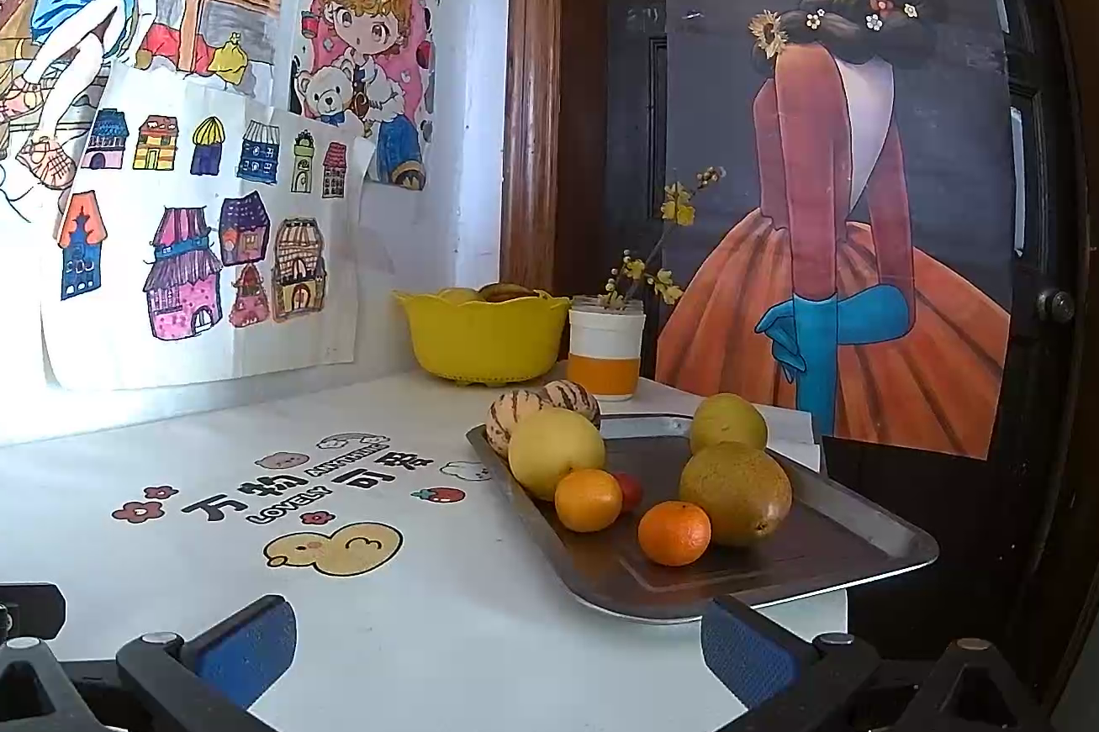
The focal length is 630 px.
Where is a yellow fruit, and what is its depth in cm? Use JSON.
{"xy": [549, 441], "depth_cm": 35.3}
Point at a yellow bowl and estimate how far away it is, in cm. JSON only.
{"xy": [465, 339], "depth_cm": 67.2}
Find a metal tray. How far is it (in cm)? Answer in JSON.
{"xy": [834, 539], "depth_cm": 30.9}
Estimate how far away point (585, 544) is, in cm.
31.6
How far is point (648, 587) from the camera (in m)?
0.271
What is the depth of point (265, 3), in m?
0.462
